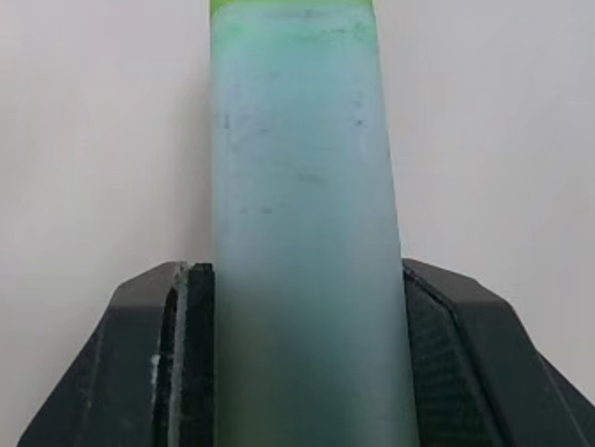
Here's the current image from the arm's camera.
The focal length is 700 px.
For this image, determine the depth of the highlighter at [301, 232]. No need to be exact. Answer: 9 cm.
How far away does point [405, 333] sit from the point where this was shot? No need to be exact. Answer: 8 cm.
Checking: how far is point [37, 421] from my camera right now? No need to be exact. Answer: 6 cm.
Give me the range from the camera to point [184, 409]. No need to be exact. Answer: 6 cm.
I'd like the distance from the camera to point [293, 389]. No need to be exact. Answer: 8 cm.
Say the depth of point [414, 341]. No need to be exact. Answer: 8 cm.
